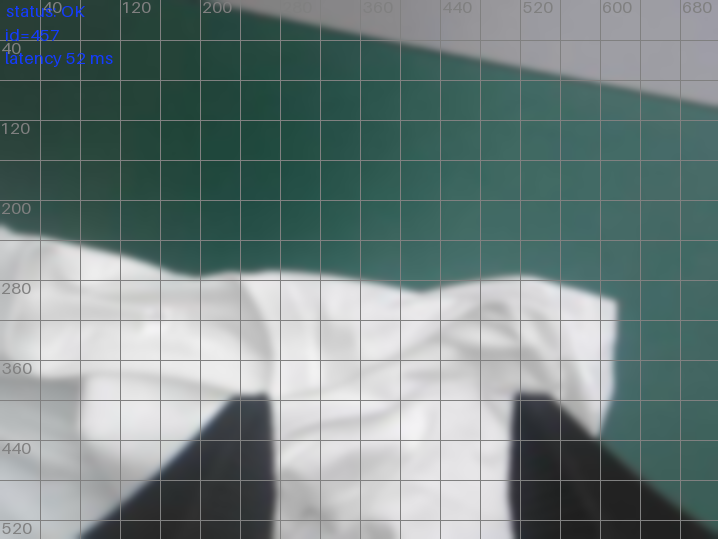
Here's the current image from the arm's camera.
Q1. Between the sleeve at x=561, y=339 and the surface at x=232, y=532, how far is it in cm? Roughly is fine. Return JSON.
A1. {"result_cm": 36}

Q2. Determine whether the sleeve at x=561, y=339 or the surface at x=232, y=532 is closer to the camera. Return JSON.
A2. {"result": "surface at x=232, y=532"}

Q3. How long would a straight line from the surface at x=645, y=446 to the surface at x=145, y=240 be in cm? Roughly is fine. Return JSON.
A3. {"result_cm": 34}

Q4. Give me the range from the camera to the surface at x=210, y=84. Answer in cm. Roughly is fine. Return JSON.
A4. {"result_cm": 58}

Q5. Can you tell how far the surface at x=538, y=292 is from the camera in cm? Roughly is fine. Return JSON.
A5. {"result_cm": 45}

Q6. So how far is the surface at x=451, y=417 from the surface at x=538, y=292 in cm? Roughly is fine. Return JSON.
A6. {"result_cm": 9}

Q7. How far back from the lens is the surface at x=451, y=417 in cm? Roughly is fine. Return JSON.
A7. {"result_cm": 43}

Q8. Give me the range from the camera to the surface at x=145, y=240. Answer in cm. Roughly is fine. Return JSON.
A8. {"result_cm": 51}

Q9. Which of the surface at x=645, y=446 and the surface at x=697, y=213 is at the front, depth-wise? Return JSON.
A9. {"result": "surface at x=645, y=446"}

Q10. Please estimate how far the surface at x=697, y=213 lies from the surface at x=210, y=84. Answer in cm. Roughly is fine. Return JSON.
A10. {"result_cm": 36}

